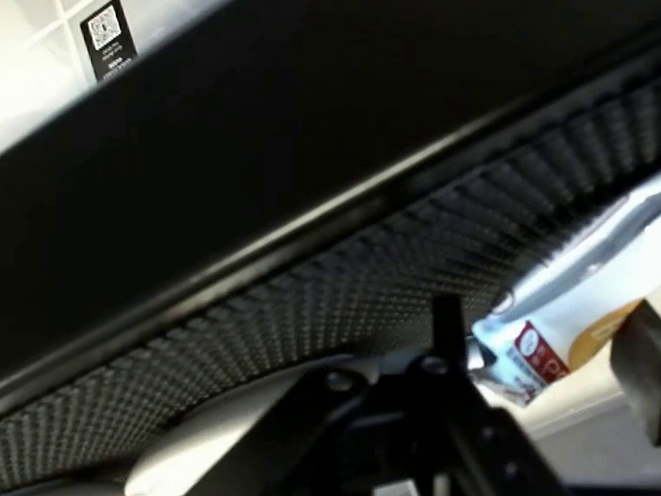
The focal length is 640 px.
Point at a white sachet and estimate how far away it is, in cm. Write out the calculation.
Location: (607, 269)
Opposite edges: (596, 216), (659, 285)
Apparent size = √((659 − 596)² + (285 − 216)²) = 93 px
Real size ≈ 2.2 cm
Distance = focal length × real size ÷ apparent size = 640 × 2.2 ÷ 93 = 15.1 cm
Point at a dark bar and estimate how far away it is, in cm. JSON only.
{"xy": [295, 86], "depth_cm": 10.9}
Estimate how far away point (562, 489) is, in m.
0.083
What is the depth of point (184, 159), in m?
0.116
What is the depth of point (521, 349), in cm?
15.3
